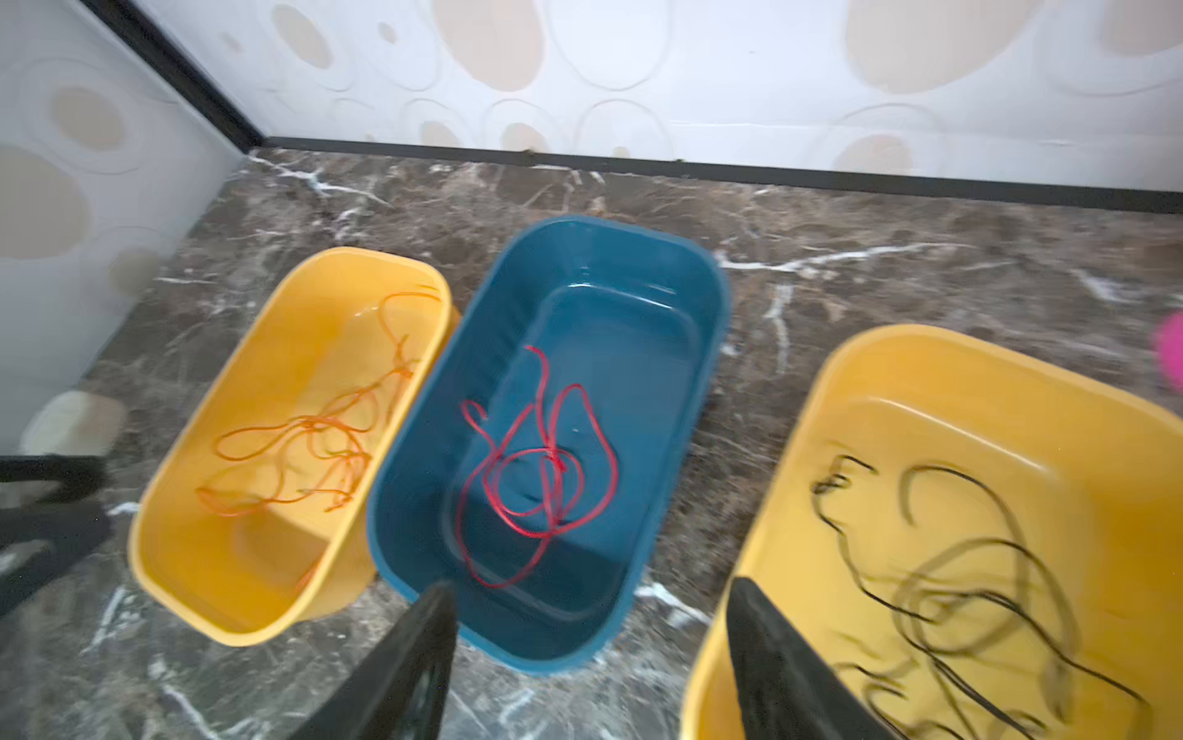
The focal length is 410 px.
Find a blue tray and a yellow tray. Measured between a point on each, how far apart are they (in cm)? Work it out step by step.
Blue tray: at (610, 294), depth: about 33.2 cm
Yellow tray: at (922, 396), depth: about 24.0 cm
Gap in the image plane: about 19.0 cm
Depth gap = 33.2 - 24.0 = 9.2 cm
Straight-line distance = sqrt(gap in the image plane^2 + depth gap^2) = sqrt(19.0^2 + 9.2^2) = 21.1 cm
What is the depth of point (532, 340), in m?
0.33
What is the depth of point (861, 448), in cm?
25.3
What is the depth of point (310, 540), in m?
0.31
